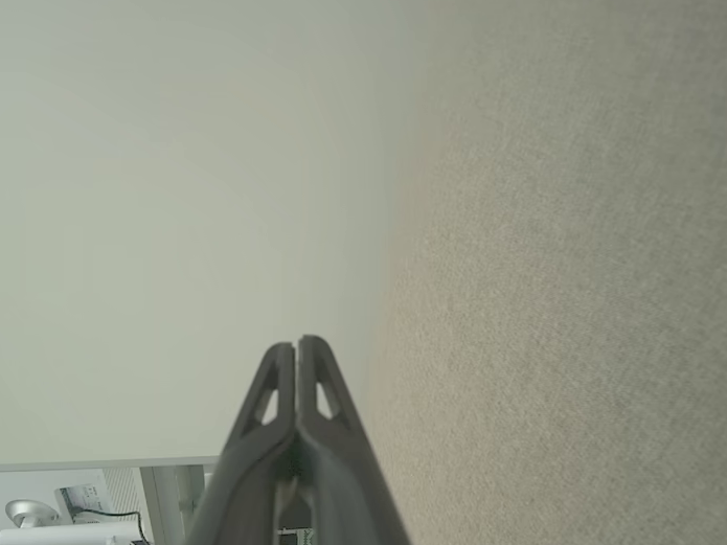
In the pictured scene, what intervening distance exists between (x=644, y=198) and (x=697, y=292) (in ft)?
0.114

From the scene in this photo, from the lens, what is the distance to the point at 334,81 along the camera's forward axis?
26.62 inches

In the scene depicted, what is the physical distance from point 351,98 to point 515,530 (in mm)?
584

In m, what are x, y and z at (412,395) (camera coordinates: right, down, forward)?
(0.035, 0.091, 0.381)

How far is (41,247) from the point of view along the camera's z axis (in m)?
0.734

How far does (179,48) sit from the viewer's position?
608mm

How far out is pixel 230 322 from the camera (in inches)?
33.10

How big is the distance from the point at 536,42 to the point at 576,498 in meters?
0.187

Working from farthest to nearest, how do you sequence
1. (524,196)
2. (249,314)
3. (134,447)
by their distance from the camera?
1. (134,447)
2. (249,314)
3. (524,196)

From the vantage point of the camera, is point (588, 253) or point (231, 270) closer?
point (588, 253)

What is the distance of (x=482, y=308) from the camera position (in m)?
0.275

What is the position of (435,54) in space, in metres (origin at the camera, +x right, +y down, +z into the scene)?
(0.047, -0.145, 0.364)

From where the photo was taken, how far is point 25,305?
2.545 ft

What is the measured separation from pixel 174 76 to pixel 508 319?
546 mm

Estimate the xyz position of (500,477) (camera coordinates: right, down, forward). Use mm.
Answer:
(66, 100, 255)

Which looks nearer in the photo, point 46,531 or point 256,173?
point 256,173

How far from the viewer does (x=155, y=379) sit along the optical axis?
879 millimetres

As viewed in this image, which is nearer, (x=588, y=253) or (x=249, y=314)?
(x=588, y=253)

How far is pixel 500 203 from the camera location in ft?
0.851

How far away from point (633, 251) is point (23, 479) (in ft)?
4.726

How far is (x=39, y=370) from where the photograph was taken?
83.9 centimetres

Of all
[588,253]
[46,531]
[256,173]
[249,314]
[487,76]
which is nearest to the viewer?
[588,253]

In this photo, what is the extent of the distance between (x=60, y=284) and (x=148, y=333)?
15.8 centimetres
